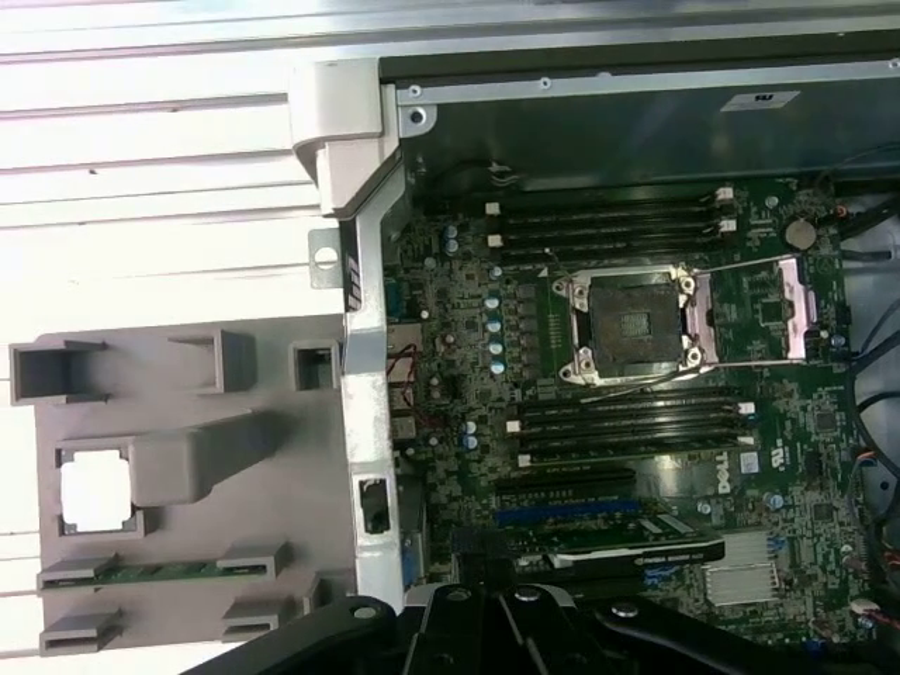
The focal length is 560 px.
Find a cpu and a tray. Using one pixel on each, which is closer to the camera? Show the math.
Cpu: at (94, 494), depth ≈ 34.7 cm
Tray: at (183, 464), depth ≈ 22.7 cm
Depths: 22.7 < 34.7
Closer to the camera: tray
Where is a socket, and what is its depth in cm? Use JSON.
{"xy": [625, 322], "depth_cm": 35.8}
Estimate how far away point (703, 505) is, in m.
0.357
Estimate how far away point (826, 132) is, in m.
0.298
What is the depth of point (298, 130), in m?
0.213
